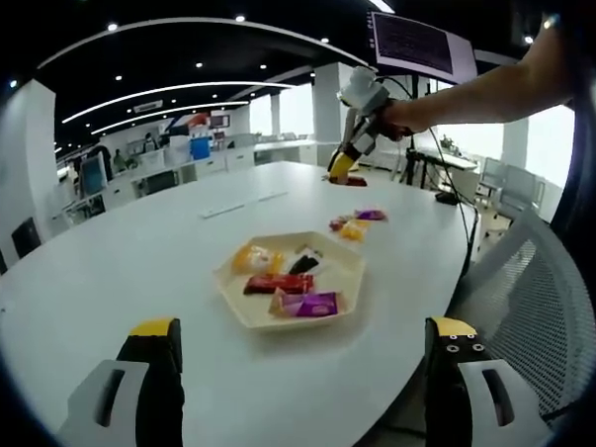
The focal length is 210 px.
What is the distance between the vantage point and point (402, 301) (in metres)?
0.250

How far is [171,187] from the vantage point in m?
2.816

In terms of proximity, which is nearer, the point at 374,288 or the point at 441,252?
the point at 374,288

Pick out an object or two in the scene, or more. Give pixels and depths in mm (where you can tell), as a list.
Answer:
- mesh chair (526, 288)
- table (126, 258): 360 mm
- tray (233, 283): 292 mm

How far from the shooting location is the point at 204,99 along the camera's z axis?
5420 mm

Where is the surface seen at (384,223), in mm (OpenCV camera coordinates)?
(211, -2, 477)

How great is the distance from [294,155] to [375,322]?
137.91 inches

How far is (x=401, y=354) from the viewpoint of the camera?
0.577ft

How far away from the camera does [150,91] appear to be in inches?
129.40

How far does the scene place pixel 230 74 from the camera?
4.324 metres

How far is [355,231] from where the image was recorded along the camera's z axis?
0.419m

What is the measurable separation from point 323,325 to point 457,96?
15.72 inches

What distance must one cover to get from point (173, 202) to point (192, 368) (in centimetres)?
71.1

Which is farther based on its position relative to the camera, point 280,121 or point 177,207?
point 280,121

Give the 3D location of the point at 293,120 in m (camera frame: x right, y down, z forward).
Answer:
(-0.153, -2.993, 5.537)

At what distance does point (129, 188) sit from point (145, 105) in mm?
4515

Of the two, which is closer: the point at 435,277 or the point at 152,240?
the point at 435,277

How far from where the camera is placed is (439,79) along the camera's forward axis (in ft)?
2.040
